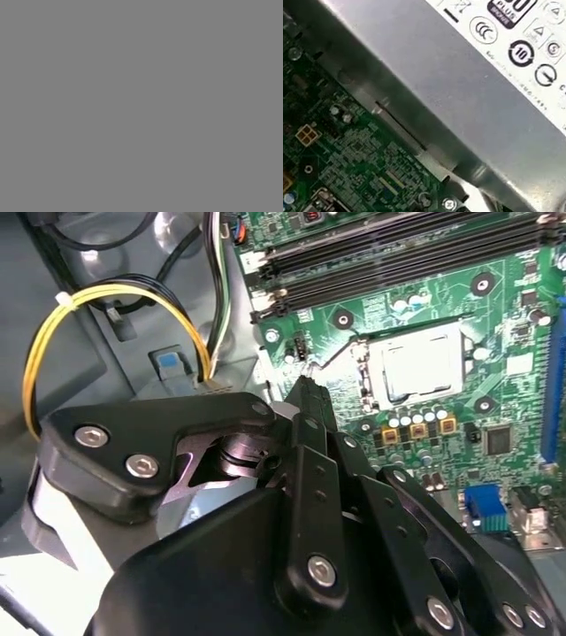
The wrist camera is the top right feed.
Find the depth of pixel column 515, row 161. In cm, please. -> 9.4
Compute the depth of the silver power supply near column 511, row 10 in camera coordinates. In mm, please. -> 96
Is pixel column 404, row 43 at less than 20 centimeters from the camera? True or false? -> true
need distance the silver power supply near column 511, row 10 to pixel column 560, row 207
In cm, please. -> 5.2
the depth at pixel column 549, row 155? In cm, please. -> 9.5
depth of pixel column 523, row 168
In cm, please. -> 9.4
